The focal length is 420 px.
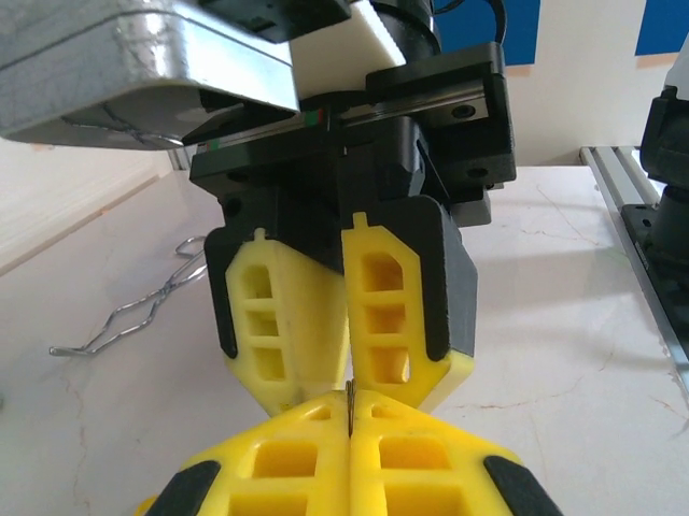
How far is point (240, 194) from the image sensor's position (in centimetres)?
12.9

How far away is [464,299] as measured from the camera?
116mm

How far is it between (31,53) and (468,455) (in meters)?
0.089

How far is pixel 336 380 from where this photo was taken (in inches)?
5.45

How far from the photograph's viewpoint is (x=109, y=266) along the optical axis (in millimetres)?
512

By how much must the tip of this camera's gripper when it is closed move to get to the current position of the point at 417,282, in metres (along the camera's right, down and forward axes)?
(0.015, -0.029, 0.007)

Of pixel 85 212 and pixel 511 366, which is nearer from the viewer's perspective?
pixel 511 366

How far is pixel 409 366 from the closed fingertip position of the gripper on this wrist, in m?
0.021

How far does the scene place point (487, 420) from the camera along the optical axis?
269 millimetres

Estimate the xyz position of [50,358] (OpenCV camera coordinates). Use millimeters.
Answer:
(-266, 91, 378)

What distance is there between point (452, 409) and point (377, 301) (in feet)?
0.682

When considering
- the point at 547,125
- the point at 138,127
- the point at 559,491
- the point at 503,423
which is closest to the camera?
the point at 138,127

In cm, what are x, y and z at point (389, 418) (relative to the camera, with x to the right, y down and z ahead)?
(0.8, 3.0, 7.8)

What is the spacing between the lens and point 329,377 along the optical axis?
0.439ft

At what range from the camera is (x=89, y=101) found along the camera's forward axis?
6.1 centimetres

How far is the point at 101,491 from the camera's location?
26.2 cm

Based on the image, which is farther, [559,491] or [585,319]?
[585,319]

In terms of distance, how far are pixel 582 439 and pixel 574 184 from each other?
0.382m

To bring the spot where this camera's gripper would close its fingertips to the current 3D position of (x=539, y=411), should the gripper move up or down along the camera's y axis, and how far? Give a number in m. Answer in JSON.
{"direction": "down", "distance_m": 0.064}

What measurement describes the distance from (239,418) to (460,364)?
0.235 meters

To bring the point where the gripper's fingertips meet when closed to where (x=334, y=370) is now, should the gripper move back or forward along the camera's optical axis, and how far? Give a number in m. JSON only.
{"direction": "forward", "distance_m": 0.044}

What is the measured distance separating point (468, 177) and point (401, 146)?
3.4cm

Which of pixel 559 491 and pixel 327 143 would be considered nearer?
pixel 327 143

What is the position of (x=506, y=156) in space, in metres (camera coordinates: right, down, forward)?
(0.045, -0.028, 0.117)

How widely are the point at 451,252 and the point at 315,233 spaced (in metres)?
0.050

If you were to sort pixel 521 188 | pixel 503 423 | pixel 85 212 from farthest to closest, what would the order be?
pixel 85 212 > pixel 521 188 > pixel 503 423

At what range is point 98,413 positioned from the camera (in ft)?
1.039
